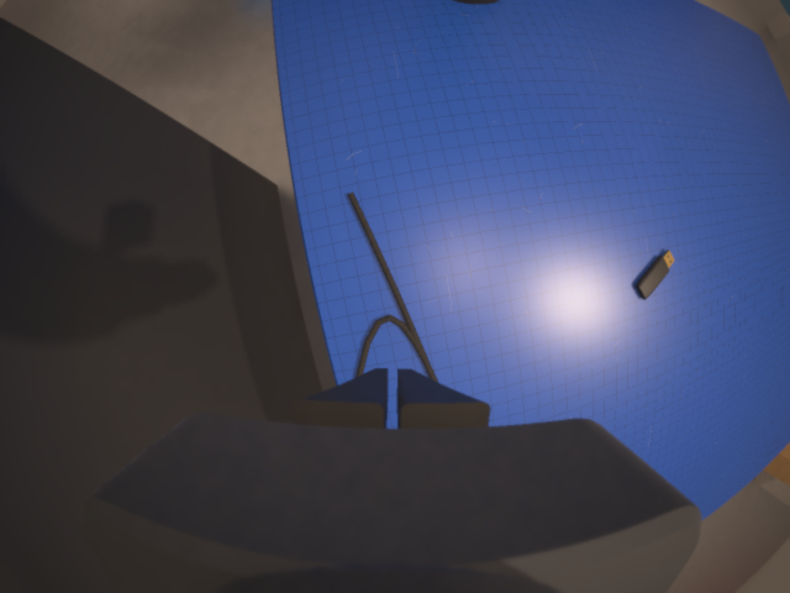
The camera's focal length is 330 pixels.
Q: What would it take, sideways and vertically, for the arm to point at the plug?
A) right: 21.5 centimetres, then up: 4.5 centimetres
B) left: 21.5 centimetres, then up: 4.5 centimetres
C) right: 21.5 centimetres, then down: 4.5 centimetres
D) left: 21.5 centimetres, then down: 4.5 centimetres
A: A
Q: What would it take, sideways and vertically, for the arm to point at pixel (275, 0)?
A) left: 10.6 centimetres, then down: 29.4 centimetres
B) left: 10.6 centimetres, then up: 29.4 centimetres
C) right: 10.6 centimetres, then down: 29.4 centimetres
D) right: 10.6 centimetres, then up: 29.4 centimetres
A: B
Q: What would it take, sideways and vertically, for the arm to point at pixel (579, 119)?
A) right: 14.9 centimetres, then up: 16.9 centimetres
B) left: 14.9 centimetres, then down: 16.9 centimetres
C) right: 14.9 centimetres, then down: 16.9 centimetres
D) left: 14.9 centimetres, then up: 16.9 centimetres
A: A
